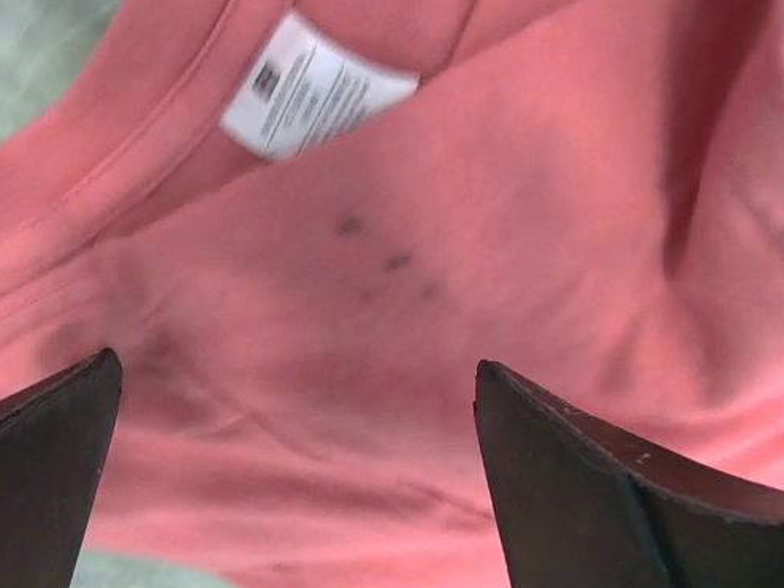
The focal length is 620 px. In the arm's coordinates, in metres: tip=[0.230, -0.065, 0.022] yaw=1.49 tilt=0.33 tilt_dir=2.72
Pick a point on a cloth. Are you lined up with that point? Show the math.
Cloth: pixel (591, 205)
Spot straight below the gripper: (290, 333)
Gap right in the picture ~ 0.071 m
Gap up in the picture ~ 0.036 m
Picture right, in the arm's axes = (cos(yaw), sin(yaw)) = (cos(1.49), sin(1.49)) = (0.081, 0.997)
Picture up, in the arm's axes = (-sin(yaw), cos(yaw)) = (-0.997, 0.081)
Move = gap right * picture right + gap up * picture up = 0.071 * (0.081, 0.997) + 0.036 * (-0.997, 0.081) = (-0.030, 0.074) m
New position = tip + move = (0.230, -0.065) + (-0.030, 0.074) = (0.200, 0.009) m
Distance to move = sqrt((-0.030)**2 + 0.074**2) = 0.080 m
Lined up (within 0.02 m)? 0.080 >= 0.02, so no
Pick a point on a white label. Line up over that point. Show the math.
White label: pixel (309, 91)
Spot straight below the gripper: (290, 333)
Gap right in the picture ~ 0.005 m
Gap up in the picture ~ 0.064 m
Picture right, in the arm's axes = (cos(yaw), sin(yaw)) = (cos(1.49), sin(1.49)) = (0.081, 0.997)
Picture up, in the arm's axes = (-sin(yaw), cos(yaw)) = (-0.997, 0.081)
Move = gap right * picture right + gap up * picture up = 0.005 * (0.081, 0.997) + 0.064 * (-0.997, 0.081) = (-0.063, 0.010) m
New position = tip + move = (0.230, -0.065) + (-0.063, 0.010) = (0.167, -0.055) m
Distance to move = sqrt((-0.063)**2 + 0.010**2) = 0.064 m
Lined up already (within 0.02 m)? 0.064 >= 0.02, so no
